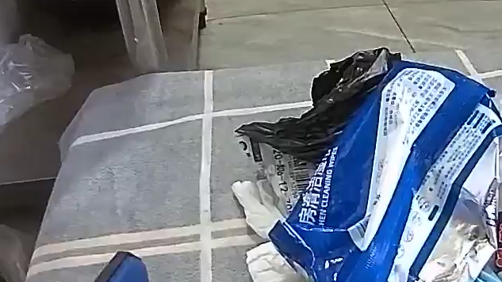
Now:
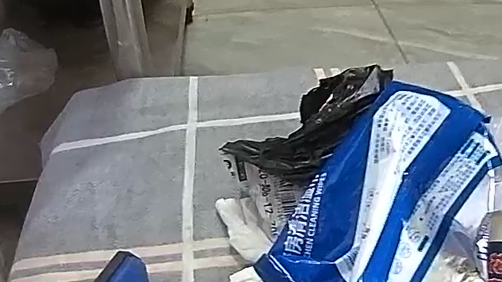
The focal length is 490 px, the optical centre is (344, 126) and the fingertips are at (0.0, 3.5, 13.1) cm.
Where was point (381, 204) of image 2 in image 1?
[390, 173]
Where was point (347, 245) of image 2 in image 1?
[359, 214]
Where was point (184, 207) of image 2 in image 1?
[201, 192]
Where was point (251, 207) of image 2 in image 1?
[266, 188]
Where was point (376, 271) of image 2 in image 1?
[387, 236]
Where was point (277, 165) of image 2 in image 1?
[291, 144]
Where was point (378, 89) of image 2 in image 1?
[386, 68]
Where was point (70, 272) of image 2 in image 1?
[92, 255]
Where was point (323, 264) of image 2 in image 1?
[336, 231]
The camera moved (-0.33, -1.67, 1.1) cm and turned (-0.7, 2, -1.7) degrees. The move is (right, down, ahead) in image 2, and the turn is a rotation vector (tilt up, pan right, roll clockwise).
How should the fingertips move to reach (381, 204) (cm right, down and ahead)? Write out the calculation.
Same point in image 1: (390, 173)
Lens distortion: small
Corrected for the turn = (390, 173) rotated by (0.7, -2, 1.7) degrees = (371, 168)
Shift in y = 168 - 204 = -36 px
Pixels from centre = 168 - 126 = 42 px
Depth = (focal length * move down - pixels from centre * move ahead) / shift = (490 * (-1.67) - 42 * 1.1) / (-36) = (-818.3 - 46.2) / (-36) = -864.5 / (-36) = 24.0 cm
Right of the camera = (x - centre x) * depth / focal length = (381 - 344) * 24.0 / 490 = 1.8 cm
Down from the camera = (y - centre y) * depth / focal length = (204 - 126) * 24.0 / 490 = 3.8 cm
From the fingertips = (right, down, depth) - fingertips = (1.8, 3.8, 24.0) - (0.0, 3.5, 13.1) = (1.8, 0.3, 10.9) cm
Between the fingers? no
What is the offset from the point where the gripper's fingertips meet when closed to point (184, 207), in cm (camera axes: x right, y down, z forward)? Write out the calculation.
Same point in image 1: (201, 192)
Lens distortion: too large to triangulate
Estimated depth: about 31.7 cm
Right of the camera: about -10.9 cm
Down from the camera: about 5.6 cm
From the fingertips = (right, down, depth) - fingertips = (-10.9, 5.6, 31.7) - (0.0, 3.5, 13.1) = (-10.9, 2.1, 18.6) cm
Between the fingers? no
